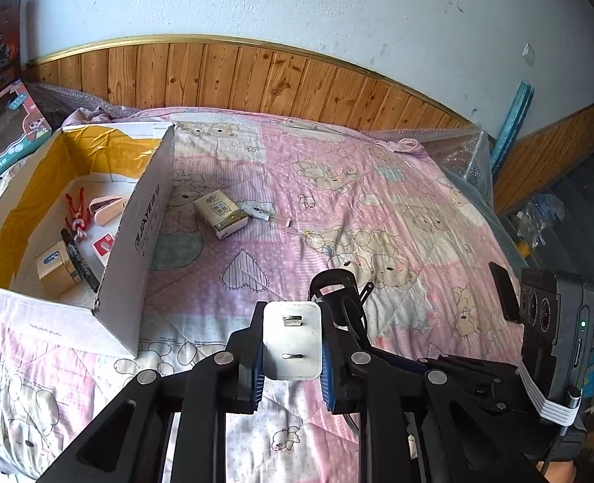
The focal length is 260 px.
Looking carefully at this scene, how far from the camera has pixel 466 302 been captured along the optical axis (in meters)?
0.407

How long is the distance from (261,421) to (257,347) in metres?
0.196

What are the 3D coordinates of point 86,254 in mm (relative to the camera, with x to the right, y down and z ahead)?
(-298, 17, 270)

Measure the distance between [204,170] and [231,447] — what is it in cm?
45.1

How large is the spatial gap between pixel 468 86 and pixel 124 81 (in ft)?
3.746

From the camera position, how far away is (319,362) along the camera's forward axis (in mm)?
92

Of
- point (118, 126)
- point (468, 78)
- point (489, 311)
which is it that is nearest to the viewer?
point (118, 126)

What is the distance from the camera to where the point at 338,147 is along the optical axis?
2.243ft

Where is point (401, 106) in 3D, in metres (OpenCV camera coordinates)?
(0.353, -0.452, 0.714)

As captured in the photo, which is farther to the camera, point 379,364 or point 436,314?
point 436,314

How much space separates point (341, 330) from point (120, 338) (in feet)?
0.648

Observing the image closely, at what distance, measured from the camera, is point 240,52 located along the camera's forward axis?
1.689 feet

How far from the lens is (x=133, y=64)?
0.444 m

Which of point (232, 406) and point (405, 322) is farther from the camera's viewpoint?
point (405, 322)

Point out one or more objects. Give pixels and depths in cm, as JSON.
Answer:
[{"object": "open cardboard box", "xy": [142, 236], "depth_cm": 25.0}, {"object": "white plug adapter", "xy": [290, 342], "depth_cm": 9.2}, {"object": "marker", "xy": [80, 259], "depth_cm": 25.2}, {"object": "small tissue pack", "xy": [220, 213], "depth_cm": 36.1}, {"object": "bed", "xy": [374, 219], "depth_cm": 49.4}]

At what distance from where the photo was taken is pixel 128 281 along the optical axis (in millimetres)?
205

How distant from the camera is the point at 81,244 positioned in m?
0.276

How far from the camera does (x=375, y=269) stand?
40.4 cm
